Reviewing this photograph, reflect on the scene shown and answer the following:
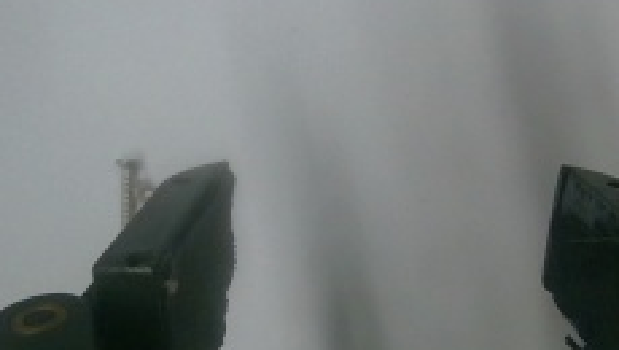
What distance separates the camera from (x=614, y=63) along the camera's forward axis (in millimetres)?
188

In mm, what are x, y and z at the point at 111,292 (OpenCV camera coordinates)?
(-23, 14, 70)

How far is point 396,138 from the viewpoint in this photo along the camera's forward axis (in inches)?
7.16

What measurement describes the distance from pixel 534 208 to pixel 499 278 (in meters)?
0.025

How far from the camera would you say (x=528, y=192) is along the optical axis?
18.2cm

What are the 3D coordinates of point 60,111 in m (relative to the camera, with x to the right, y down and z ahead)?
(-0.074, -0.019, 0.177)

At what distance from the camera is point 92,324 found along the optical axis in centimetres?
6.8

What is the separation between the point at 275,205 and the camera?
7.01 inches

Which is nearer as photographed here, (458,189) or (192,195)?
(192,195)

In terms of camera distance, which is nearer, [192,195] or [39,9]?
[192,195]

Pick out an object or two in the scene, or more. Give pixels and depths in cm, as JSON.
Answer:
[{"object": "screw", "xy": [133, 179], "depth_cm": 17.6}]

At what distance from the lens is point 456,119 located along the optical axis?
18.3 cm

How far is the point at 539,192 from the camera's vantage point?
0.183 m

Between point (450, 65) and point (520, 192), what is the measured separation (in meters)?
0.046

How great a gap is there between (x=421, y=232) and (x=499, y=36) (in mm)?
69

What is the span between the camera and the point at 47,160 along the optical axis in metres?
0.175

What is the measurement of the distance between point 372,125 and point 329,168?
0.019 metres
